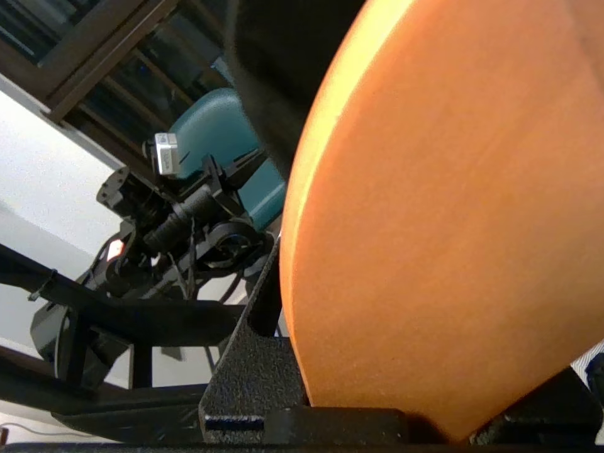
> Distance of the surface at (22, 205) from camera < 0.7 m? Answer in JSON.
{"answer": false}
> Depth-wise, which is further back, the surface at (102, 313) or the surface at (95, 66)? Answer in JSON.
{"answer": "surface at (95, 66)"}
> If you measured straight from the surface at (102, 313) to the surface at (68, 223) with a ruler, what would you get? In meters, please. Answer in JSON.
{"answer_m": 1.3}
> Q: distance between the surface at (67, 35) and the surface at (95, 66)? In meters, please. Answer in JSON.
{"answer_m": 0.1}
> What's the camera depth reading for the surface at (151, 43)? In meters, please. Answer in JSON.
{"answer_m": 1.4}
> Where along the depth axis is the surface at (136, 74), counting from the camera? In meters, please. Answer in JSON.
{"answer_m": 1.4}
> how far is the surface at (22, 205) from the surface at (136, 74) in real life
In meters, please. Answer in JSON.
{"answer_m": 0.6}
